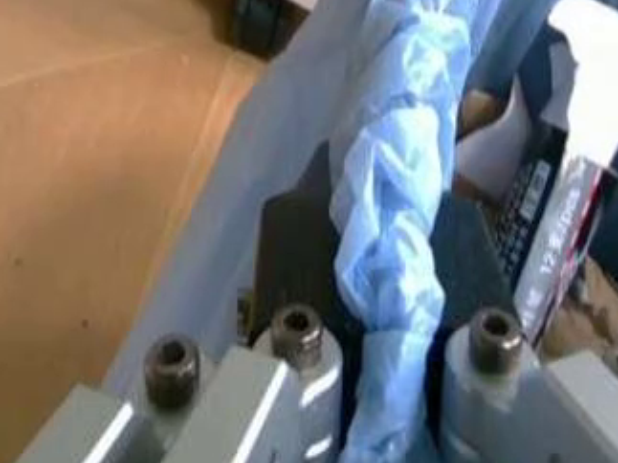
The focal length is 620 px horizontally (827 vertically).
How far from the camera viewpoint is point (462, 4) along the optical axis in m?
0.12

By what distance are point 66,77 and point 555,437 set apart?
448mm

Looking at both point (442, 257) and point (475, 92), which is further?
point (475, 92)

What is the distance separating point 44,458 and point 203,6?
0.48m

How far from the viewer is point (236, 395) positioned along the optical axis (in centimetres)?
8.3

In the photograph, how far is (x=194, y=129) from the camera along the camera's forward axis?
48.0cm

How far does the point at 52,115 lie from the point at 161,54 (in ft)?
0.31

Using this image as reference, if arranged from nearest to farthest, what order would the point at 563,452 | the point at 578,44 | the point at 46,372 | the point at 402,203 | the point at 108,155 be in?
1. the point at 563,452
2. the point at 402,203
3. the point at 578,44
4. the point at 46,372
5. the point at 108,155

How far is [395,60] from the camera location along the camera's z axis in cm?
10.6

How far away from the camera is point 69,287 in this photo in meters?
0.41

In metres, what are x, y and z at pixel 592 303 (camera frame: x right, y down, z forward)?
(0.104, 0.019, 0.229)

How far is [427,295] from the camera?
0.320ft

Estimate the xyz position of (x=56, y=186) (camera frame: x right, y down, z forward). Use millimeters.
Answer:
(-174, -24, 427)

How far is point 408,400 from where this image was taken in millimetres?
95

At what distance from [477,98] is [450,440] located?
0.432 ft

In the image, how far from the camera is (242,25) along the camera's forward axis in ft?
1.62

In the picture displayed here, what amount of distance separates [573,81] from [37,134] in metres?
0.37

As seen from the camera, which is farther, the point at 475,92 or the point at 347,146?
the point at 475,92

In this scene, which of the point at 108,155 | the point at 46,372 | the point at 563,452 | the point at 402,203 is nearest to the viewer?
the point at 563,452

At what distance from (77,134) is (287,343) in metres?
0.39

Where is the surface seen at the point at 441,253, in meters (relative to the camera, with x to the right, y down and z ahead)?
(0.024, 0.003, 0.112)

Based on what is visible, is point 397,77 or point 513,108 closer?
point 397,77

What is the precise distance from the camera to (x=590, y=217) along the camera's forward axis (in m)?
0.20
